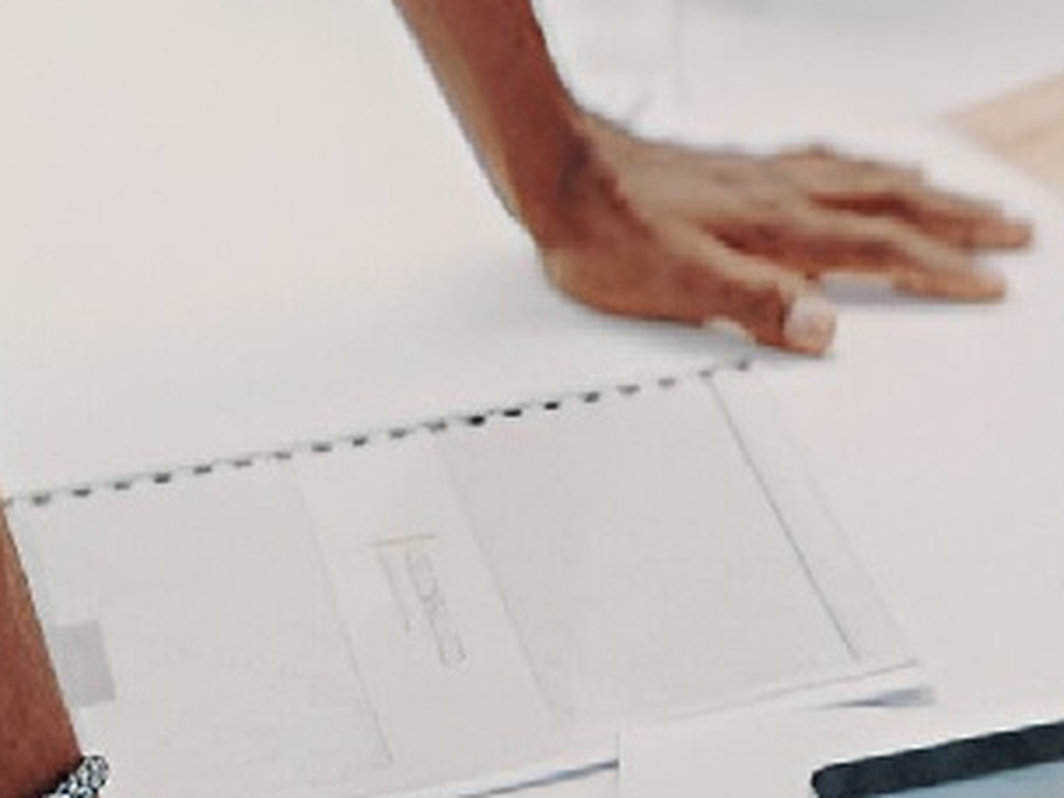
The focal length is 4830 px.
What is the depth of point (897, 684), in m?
1.53
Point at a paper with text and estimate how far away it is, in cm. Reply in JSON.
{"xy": [442, 607], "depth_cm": 156.4}
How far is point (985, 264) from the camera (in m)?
1.75
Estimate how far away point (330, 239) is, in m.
1.77
